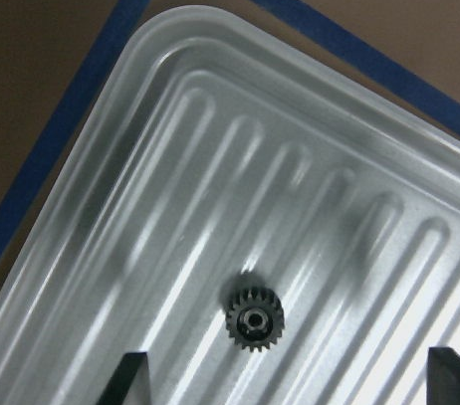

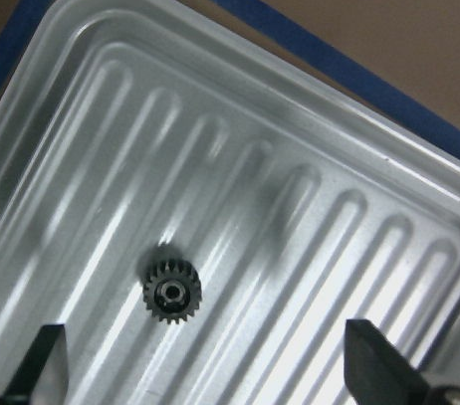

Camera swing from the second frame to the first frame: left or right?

left

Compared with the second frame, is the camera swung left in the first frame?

yes

